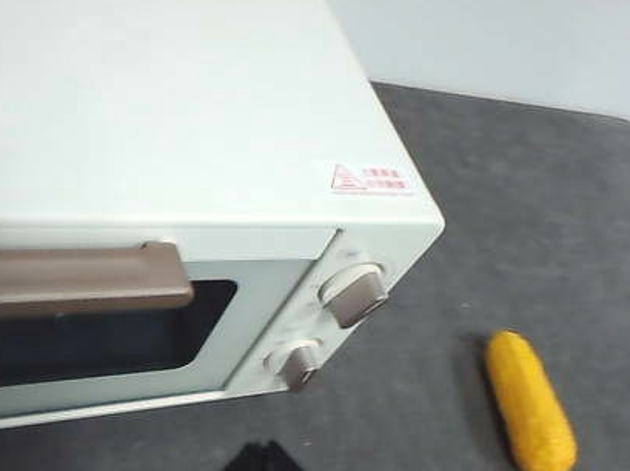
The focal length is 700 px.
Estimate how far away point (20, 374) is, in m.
0.358
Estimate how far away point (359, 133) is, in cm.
36.9
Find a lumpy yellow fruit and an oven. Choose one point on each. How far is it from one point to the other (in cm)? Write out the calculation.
Lumpy yellow fruit: at (530, 407), depth ≈ 54.9 cm
Oven: at (63, 183), depth ≈ 27.4 cm
Gap in the image plane ≈ 31.2 cm
Depth gap = 54.9 - 27.4 = 27.5 cm
Total distance = sqrt(gap in the image plane^2 + depth gap^2) = sqrt(31.2^2 + 27.5^2) = 41.6 cm
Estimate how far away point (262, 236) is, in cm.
31.2
